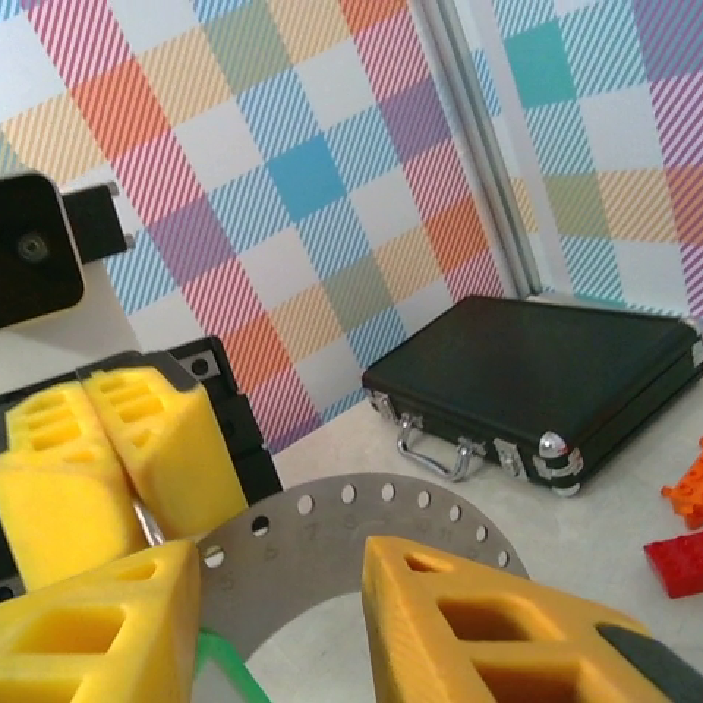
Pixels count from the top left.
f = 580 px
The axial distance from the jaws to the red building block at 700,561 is 211 mm.
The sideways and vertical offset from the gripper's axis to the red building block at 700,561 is 282 mm to the right and 217 mm down.
